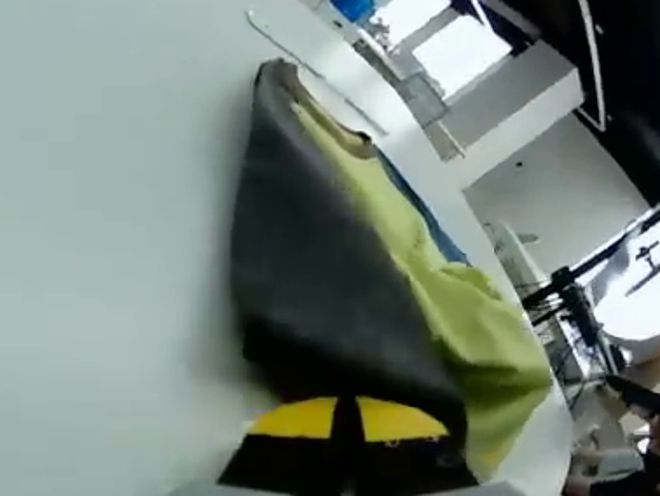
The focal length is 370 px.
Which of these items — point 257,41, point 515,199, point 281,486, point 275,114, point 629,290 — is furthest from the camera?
point 515,199

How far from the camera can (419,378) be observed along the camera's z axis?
0.131 meters

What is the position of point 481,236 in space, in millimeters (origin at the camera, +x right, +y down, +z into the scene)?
(340, -25, 780)

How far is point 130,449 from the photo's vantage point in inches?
3.07

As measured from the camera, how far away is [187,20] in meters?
0.247

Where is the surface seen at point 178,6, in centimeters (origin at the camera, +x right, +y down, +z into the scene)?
(-13.3, -20.8, 24.8)

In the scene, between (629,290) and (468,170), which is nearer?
(629,290)

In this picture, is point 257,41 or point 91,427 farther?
point 257,41

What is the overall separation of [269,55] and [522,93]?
468.0 centimetres

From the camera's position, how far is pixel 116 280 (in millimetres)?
104

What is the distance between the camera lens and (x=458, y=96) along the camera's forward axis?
506.6 centimetres

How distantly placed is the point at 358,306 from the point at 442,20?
697.0 centimetres

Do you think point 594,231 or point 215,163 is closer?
point 215,163

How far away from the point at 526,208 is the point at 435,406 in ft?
17.694

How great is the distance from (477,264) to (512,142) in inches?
180.00

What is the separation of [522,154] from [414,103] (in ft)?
10.202

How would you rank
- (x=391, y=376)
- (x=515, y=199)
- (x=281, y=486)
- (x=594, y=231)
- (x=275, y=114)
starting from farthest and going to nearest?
(x=515, y=199) > (x=594, y=231) > (x=275, y=114) > (x=391, y=376) > (x=281, y=486)

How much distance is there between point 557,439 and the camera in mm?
415

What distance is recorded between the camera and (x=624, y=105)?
3.078m

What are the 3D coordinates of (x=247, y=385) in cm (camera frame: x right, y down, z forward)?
(-3.0, 4.9, 12.2)

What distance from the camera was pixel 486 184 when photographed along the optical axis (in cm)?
513.3

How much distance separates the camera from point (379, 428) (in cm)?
9.2

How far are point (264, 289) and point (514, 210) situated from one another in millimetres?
5421
